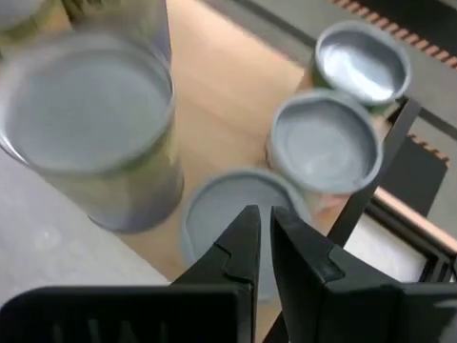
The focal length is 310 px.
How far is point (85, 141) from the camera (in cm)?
11.5
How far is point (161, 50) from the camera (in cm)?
22.3
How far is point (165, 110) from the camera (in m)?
0.125
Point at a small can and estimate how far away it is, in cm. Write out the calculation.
Location: (360, 62)
Edge pixels: (315, 50), (409, 82)
Size in pixels = √((409 - 315)² + (82 - 50)²) = 99 px
True size ≈ 6.6 cm
Distance from the camera = focal length × true size / size in pixels = 310 × 6.6 / 99 = 20.7 cm
